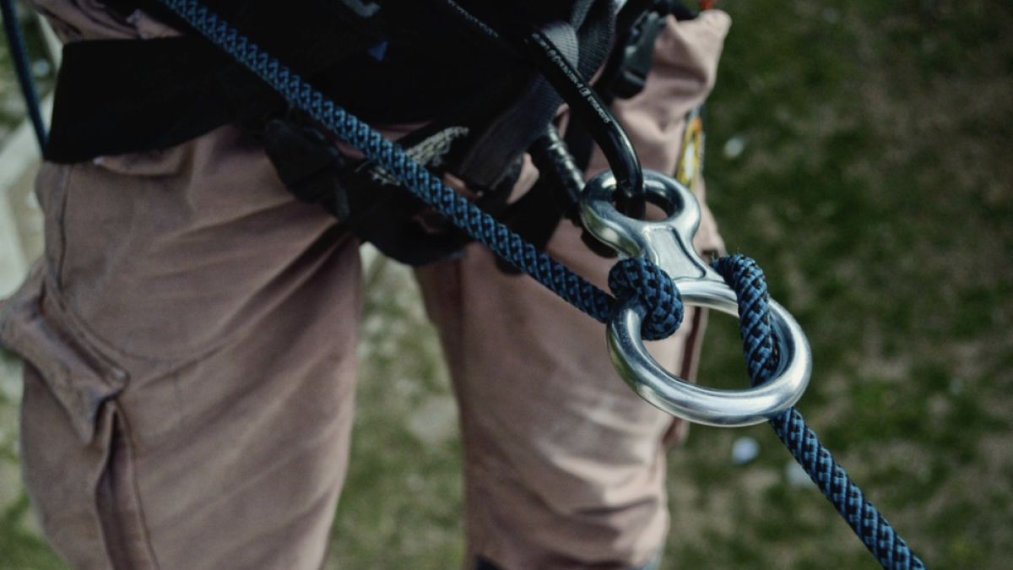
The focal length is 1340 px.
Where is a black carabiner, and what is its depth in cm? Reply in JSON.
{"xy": [592, 121], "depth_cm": 53.3}
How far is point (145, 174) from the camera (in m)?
0.608
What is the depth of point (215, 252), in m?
0.618
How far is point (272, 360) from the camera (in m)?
0.654
